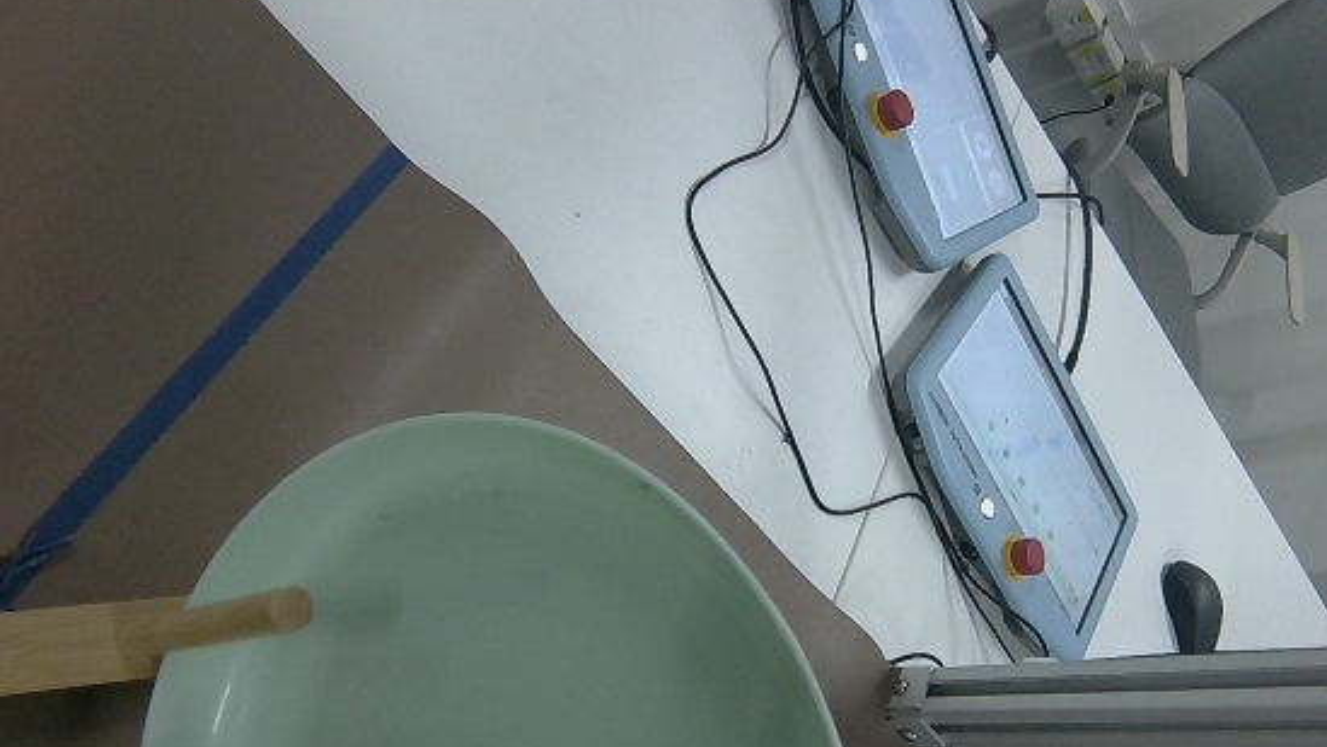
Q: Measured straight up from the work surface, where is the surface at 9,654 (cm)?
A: 8.2 cm
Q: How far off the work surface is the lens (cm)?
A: 37.8 cm
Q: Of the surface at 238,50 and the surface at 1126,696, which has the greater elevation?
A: The surface at 1126,696
